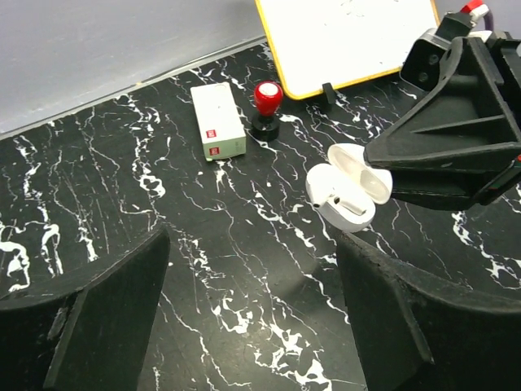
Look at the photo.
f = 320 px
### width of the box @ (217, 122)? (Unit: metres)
0.053 m

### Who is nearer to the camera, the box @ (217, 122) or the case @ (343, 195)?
the case

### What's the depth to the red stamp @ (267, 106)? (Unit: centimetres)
40.1 cm

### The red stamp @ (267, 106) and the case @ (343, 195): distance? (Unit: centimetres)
24.3 cm

